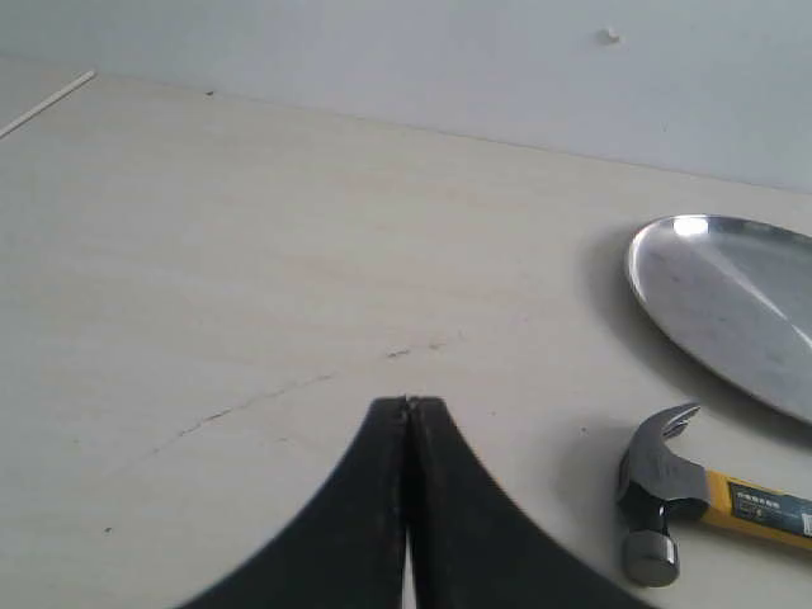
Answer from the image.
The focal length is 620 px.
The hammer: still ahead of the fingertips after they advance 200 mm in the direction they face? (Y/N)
N.
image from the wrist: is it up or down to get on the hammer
down
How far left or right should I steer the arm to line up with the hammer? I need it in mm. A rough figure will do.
120 to the right
